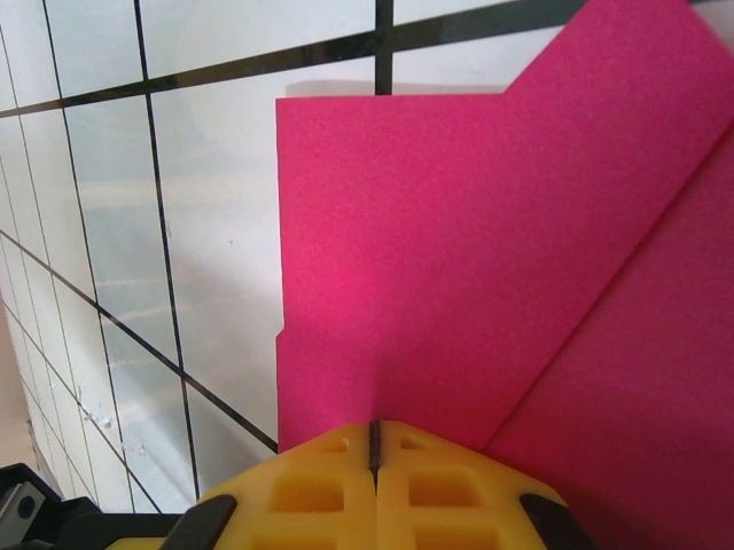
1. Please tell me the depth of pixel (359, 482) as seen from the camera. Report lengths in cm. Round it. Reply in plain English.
Pixel (359, 482) lies at roughly 7 centimetres from the camera.
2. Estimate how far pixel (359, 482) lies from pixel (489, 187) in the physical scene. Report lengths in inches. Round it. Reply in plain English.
The distance from pixel (489, 187) to pixel (359, 482) is 2 inches.
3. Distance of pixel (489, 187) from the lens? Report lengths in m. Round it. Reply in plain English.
Relative to the camera, pixel (489, 187) sits at a depth of 0.07 metres.
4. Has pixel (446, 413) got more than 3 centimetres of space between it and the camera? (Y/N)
Y
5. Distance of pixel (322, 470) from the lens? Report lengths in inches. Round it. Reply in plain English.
Looking through the camera, pixel (322, 470) is about 3 inches away.
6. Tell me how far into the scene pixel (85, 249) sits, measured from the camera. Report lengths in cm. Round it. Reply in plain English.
Seen from the camera, pixel (85, 249) lies at a depth of 23 centimetres.
